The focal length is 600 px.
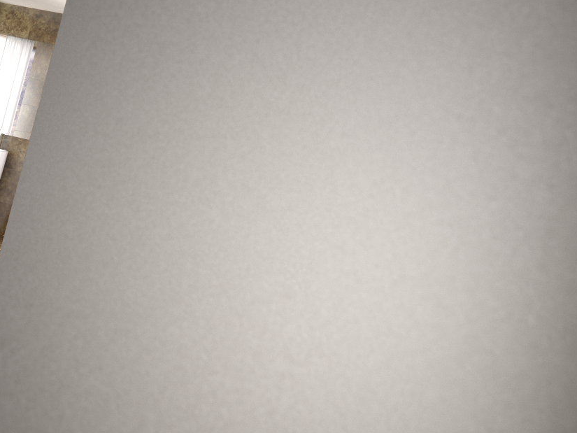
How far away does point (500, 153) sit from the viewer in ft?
7.00

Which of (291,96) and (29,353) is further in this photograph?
(29,353)

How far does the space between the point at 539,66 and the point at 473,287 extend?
2.64 feet

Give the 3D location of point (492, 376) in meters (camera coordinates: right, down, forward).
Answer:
(0.68, 0.52, 2.19)

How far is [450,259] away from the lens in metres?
2.18

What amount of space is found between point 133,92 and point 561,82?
1.58m

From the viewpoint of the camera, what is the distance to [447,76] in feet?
7.03

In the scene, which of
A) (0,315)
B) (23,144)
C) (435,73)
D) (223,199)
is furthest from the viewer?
(23,144)

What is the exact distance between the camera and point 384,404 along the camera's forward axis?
2.24 m

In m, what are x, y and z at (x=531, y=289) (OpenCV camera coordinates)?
(0.82, 0.23, 2.15)

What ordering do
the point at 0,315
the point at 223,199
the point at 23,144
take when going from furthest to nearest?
the point at 23,144, the point at 0,315, the point at 223,199

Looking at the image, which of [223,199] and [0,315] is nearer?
[223,199]

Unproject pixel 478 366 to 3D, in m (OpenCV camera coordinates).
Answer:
(0.64, 0.49, 2.19)

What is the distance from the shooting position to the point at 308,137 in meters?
2.23

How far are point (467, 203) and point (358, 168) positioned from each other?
40 cm

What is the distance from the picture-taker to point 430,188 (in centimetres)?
218

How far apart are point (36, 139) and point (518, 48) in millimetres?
1874

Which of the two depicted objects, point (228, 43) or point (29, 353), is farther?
point (29, 353)

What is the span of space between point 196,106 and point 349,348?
3.37ft

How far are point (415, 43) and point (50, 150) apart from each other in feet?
4.84

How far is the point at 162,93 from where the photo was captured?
230 cm

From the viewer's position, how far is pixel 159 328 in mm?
2350

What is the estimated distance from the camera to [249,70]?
2247 millimetres
